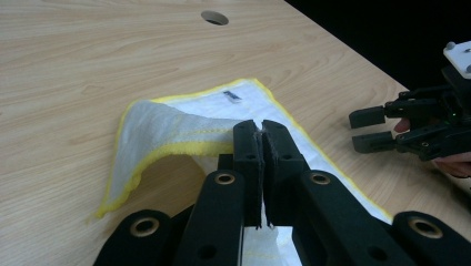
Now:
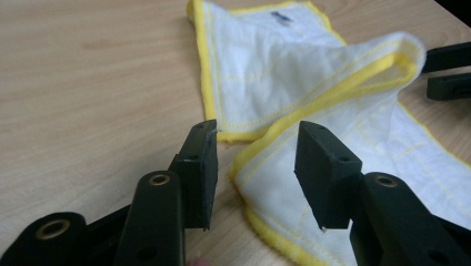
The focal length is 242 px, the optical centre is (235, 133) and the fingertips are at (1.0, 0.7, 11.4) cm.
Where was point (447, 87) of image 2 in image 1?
[365, 143]
